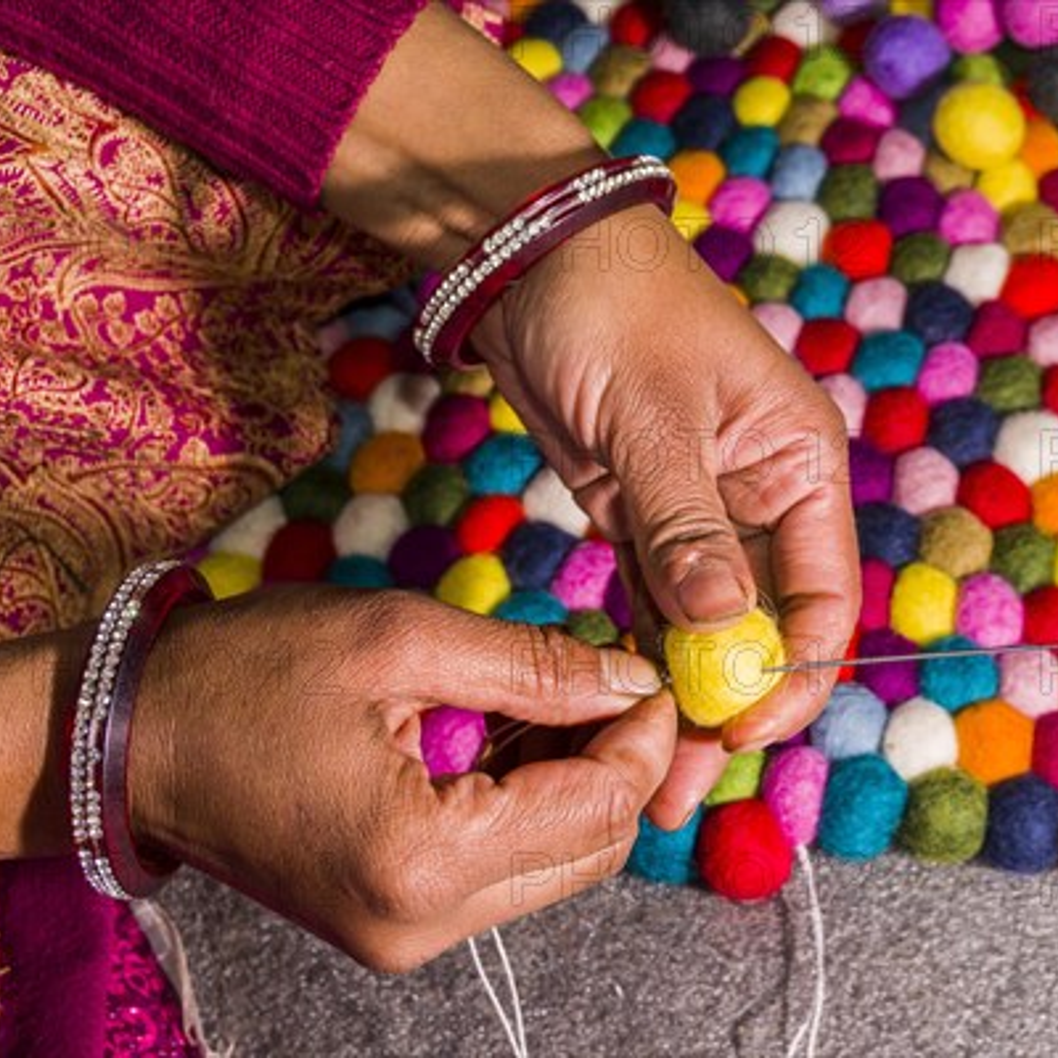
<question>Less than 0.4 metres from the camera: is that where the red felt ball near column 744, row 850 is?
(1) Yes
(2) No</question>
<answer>(2) No</answer>
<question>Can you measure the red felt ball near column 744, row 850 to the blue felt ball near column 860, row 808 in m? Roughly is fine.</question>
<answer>0.03 metres</answer>
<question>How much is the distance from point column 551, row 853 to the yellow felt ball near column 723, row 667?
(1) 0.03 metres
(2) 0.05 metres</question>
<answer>(2) 0.05 metres</answer>
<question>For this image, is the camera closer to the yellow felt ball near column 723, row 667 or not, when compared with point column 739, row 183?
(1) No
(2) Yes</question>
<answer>(2) Yes</answer>
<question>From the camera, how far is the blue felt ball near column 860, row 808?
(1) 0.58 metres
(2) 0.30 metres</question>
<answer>(1) 0.58 metres</answer>
